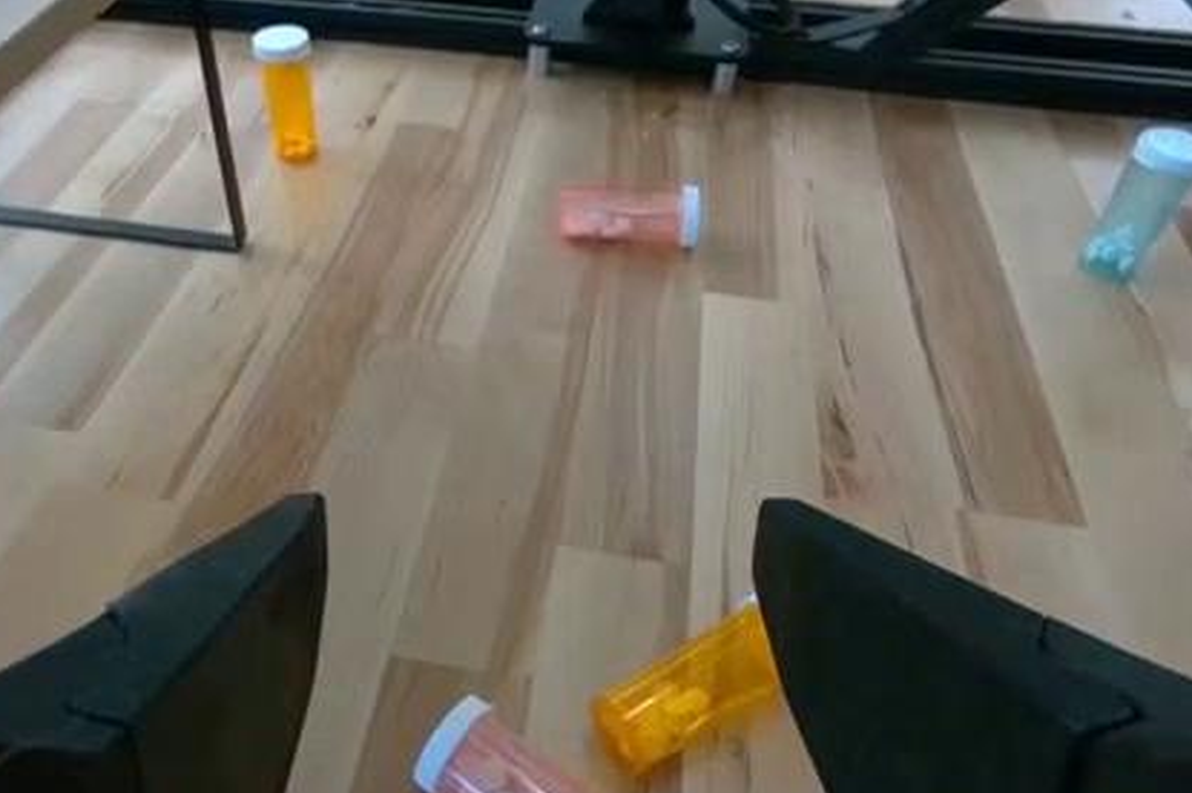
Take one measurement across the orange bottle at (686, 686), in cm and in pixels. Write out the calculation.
Physical size ≈ 2.4 cm
Opposite edges: (667, 655), (713, 731)
Apparent size = √((713 − 667)² + (731 − 655)²) = 89 px
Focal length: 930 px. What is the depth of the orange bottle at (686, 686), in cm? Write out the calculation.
Depth = focal length × physical size / apparent size = 930 × 2.4 / 89 = 25.1 cm
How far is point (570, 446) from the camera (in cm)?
34.1
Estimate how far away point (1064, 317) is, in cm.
39.4
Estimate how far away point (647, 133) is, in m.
0.501
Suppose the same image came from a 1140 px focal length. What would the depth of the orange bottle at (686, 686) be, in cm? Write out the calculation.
Depth = focal length × physical size / apparent size = 1140 × 2.4 / 89 = 30.7 cm
